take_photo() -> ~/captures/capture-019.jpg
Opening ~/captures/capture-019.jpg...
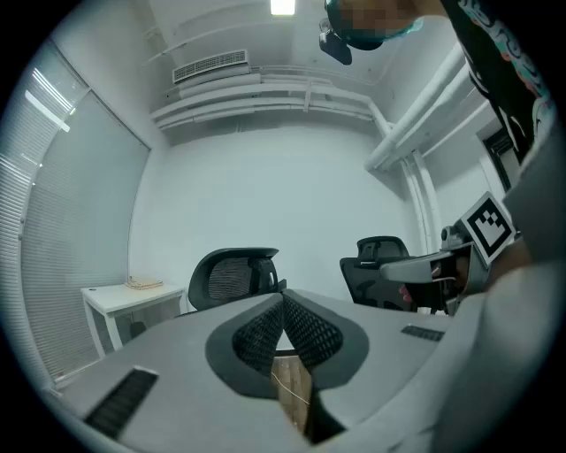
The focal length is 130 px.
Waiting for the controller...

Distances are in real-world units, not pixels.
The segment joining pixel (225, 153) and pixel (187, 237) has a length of 3.5 feet.
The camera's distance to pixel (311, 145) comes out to 4.7 feet.
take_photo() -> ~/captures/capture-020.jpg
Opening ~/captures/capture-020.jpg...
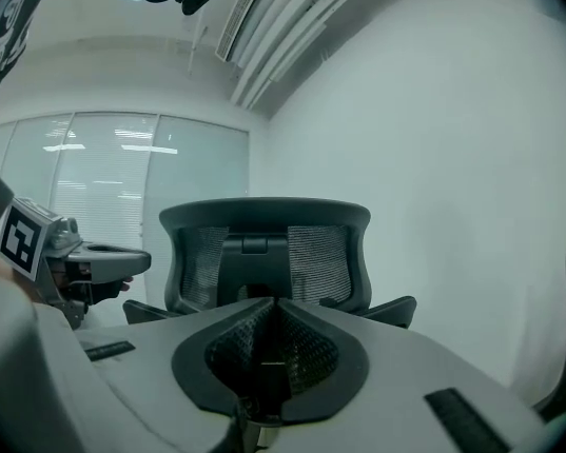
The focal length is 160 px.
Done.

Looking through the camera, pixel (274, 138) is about 5.9 feet away.
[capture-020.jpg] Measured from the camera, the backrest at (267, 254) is 0.4 feet away.
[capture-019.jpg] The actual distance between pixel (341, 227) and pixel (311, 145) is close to 3.4 feet.
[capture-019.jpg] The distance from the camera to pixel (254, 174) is 4.5 feet.
